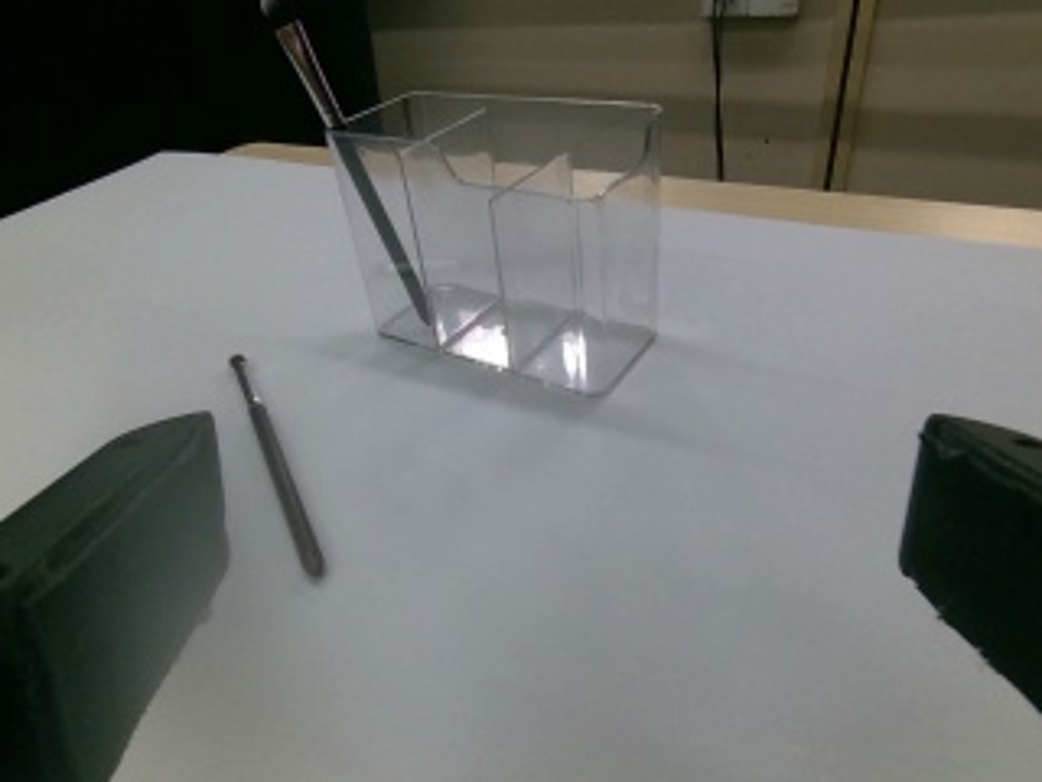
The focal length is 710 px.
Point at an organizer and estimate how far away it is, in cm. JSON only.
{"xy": [538, 268], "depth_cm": 26.6}
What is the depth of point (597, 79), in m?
1.516
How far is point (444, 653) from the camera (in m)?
0.201
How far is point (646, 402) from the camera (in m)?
0.282
